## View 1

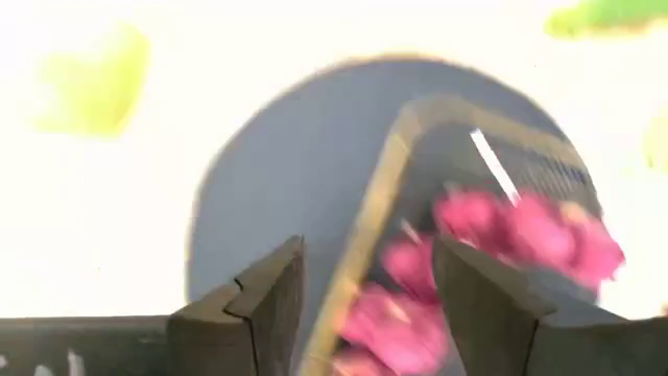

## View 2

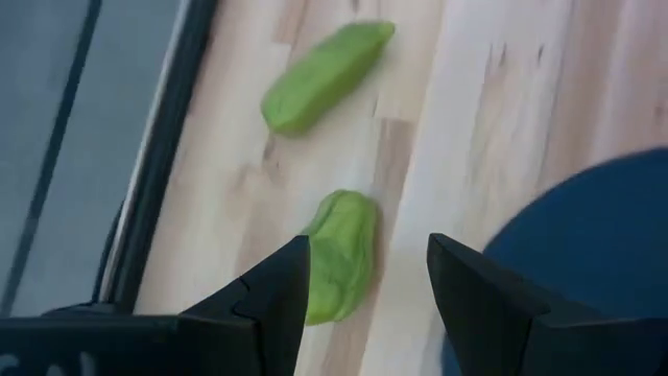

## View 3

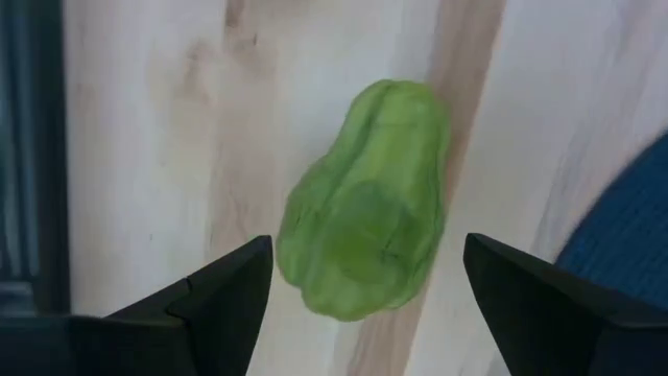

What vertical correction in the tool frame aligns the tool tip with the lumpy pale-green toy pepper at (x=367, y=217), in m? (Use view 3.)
0.004 m up.
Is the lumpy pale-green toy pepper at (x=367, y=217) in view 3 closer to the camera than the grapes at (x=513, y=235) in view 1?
Yes.
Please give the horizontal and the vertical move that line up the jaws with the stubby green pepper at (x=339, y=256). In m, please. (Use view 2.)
0.009 m left, 0.067 m down.
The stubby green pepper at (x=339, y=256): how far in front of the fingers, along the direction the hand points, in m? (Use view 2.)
0.108 m.
